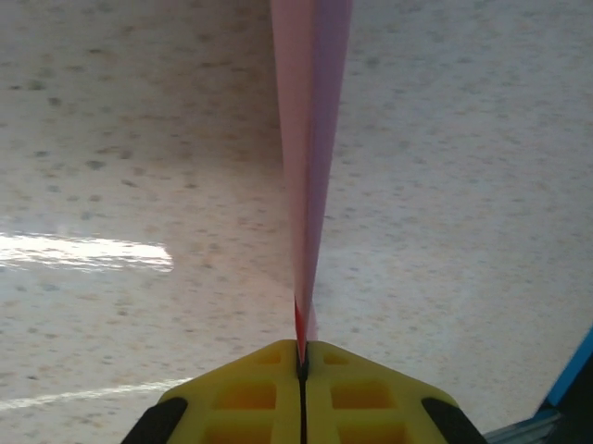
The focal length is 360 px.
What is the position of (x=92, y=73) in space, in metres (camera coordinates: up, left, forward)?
(0.046, 0.062, 0.108)

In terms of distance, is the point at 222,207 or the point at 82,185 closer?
the point at 82,185

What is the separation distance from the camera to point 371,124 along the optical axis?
0.159 metres

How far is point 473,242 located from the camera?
23.0 cm

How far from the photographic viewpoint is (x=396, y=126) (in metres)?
0.165

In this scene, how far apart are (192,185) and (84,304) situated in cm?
6.1

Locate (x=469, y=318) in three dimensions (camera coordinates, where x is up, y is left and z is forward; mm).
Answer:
(-69, -128, 269)

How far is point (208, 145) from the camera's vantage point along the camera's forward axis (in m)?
0.132

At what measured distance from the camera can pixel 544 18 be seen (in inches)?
6.99

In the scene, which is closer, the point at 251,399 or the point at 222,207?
the point at 251,399

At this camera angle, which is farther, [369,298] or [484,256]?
[484,256]

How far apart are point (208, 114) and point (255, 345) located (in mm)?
115

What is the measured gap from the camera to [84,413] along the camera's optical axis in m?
0.156

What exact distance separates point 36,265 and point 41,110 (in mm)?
52

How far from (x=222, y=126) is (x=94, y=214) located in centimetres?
5.4

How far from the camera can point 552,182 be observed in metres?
0.242

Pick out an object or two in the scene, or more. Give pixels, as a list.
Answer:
- pink paper [310, 139]

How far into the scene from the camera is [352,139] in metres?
0.158
